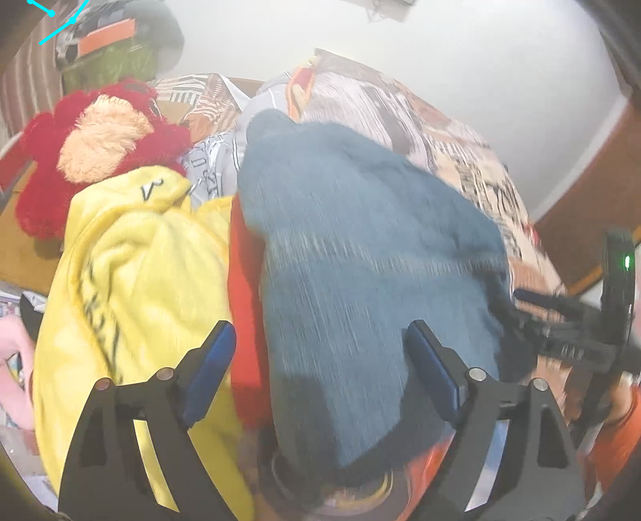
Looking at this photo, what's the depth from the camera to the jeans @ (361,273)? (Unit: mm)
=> 121 mm
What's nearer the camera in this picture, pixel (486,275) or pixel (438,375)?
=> Pixel (438,375)
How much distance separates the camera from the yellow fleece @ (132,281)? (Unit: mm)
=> 127 mm
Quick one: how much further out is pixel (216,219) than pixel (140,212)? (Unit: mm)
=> 82 mm
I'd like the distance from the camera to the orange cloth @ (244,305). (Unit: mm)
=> 153 mm
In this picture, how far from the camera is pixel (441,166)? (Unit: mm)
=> 459 mm
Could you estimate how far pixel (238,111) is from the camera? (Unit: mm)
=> 588 mm
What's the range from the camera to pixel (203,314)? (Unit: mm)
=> 142 mm
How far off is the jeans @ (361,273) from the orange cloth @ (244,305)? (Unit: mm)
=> 80 mm
